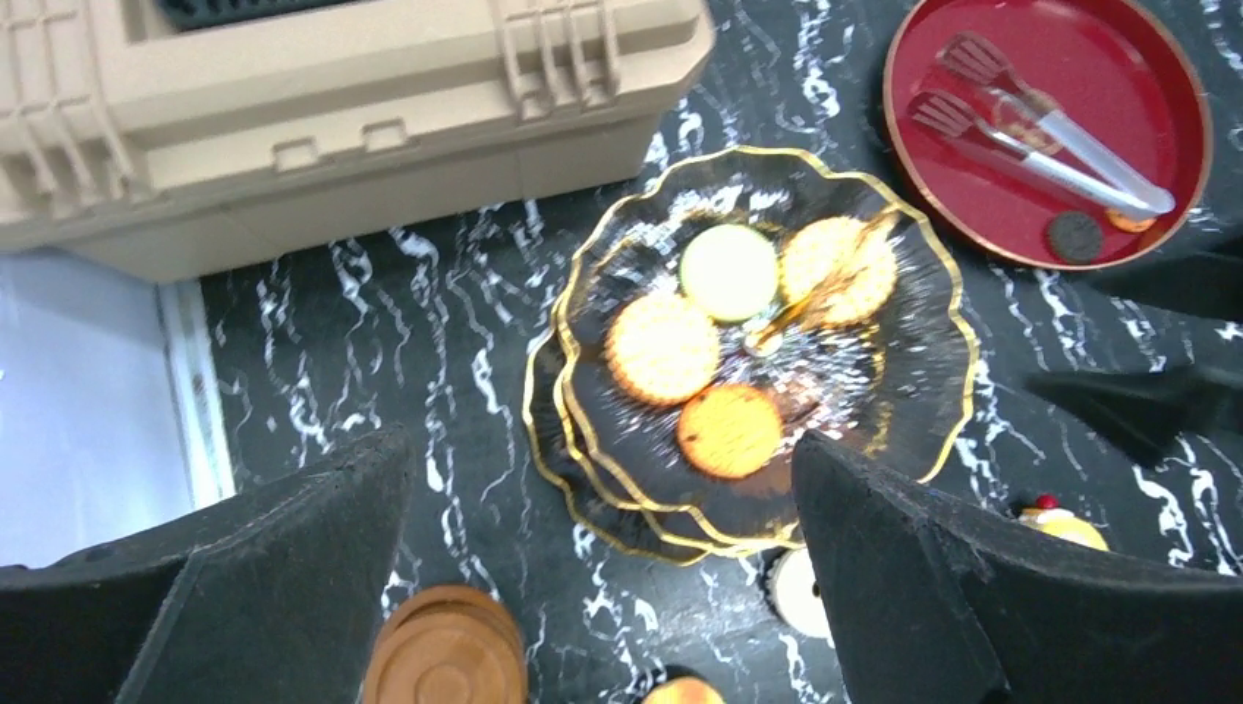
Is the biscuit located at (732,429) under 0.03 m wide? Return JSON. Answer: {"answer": false}
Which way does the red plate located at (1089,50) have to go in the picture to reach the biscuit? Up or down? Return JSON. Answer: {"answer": "down"}
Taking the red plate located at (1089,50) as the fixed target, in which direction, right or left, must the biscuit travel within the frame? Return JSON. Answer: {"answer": "right"}
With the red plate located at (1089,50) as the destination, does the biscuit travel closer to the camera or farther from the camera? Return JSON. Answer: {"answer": "farther"}
